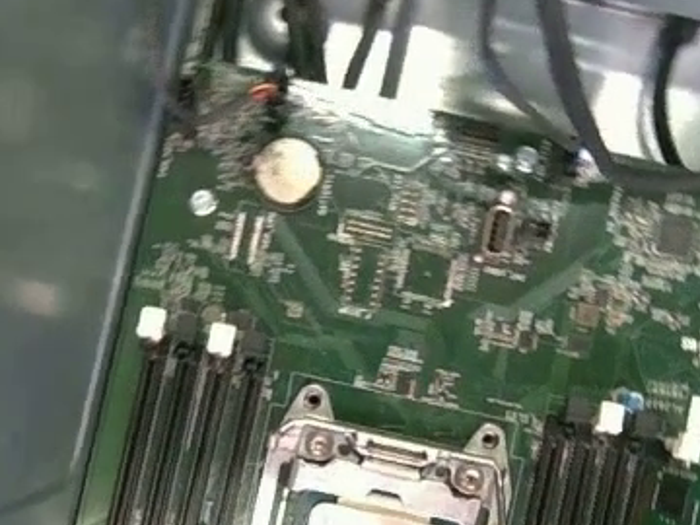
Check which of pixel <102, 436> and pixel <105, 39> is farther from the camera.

pixel <102, 436>

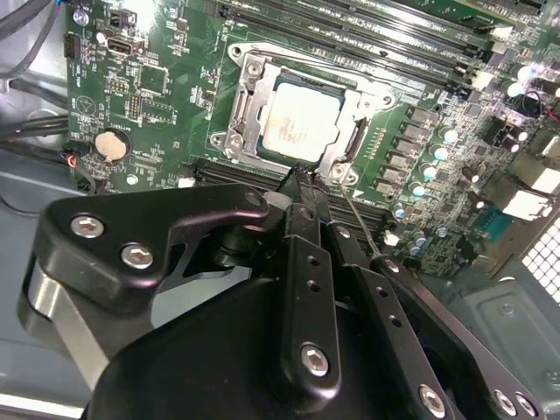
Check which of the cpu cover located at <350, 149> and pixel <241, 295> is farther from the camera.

cpu cover located at <350, 149>

